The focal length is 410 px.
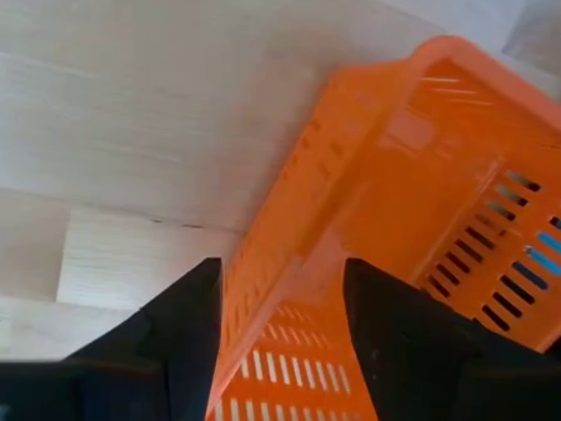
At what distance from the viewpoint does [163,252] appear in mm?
170

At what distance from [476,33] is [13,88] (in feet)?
0.552

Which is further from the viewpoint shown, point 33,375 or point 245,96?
point 245,96

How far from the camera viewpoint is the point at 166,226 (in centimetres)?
16.4

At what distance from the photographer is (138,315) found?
0.069m

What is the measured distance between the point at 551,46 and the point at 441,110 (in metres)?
0.059

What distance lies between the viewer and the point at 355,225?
0.176 meters

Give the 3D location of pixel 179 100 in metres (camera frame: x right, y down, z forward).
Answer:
(-0.036, -0.039, 0.141)

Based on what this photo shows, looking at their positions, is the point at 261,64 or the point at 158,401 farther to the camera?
the point at 261,64

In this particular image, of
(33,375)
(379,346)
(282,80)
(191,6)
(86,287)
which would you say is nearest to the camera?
(33,375)

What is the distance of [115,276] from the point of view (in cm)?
16.9

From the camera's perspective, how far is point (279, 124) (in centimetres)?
15.6

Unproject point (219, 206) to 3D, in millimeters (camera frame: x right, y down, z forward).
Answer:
(-25, -2, 166)

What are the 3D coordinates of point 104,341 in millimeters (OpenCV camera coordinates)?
(-27, 20, 60)

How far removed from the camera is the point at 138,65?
132mm

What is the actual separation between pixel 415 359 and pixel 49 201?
13.4 centimetres

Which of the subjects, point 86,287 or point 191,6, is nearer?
point 191,6

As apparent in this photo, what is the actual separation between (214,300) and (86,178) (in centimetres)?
9.0

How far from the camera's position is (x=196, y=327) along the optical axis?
70 mm

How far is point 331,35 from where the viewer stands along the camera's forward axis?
145mm

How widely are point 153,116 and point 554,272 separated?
15.5 centimetres

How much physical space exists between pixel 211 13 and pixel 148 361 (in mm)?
114

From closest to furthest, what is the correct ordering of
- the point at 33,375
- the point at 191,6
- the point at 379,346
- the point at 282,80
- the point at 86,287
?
1. the point at 33,375
2. the point at 379,346
3. the point at 191,6
4. the point at 282,80
5. the point at 86,287
